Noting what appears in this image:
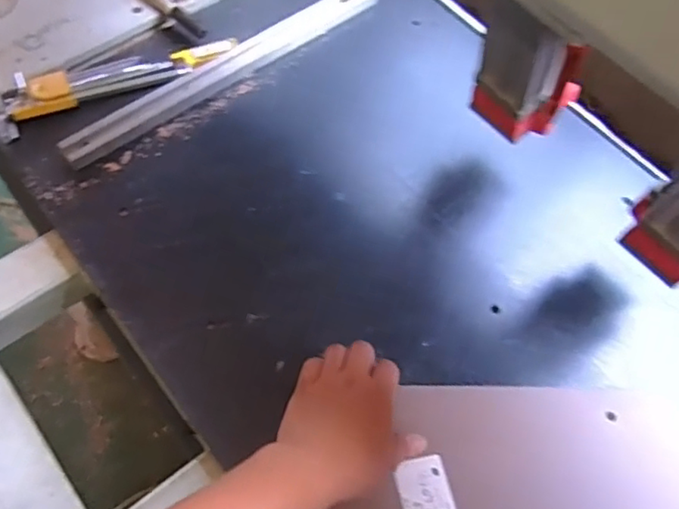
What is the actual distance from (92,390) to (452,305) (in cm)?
99.4

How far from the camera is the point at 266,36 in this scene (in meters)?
0.706

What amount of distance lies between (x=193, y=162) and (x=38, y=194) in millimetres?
160

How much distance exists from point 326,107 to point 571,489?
0.439 m

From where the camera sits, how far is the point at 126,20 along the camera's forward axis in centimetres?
69.2

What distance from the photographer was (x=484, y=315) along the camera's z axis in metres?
0.570

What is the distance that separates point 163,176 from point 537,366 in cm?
40.5

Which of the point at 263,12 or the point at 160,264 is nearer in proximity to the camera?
the point at 160,264

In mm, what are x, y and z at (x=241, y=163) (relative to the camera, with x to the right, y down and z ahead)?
(-105, -96, 629)

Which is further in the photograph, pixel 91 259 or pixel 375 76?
pixel 375 76

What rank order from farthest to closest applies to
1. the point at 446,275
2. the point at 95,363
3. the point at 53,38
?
1. the point at 95,363
2. the point at 53,38
3. the point at 446,275

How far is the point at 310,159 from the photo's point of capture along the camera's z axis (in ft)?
2.089

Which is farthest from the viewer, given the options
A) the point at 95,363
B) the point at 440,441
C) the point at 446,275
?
the point at 95,363

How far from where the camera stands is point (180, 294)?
55.7 cm

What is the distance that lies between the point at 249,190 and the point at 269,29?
0.222m

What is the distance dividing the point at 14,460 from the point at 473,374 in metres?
0.413

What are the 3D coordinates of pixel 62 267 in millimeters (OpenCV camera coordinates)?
(-279, 13, 581)

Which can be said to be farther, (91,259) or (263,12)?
(263,12)

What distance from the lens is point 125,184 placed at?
1.976ft

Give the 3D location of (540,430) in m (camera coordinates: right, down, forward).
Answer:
(0.170, 0.151, 0.538)

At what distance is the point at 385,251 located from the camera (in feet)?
1.902

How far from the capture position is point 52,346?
4.246 ft

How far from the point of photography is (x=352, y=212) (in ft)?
1.972
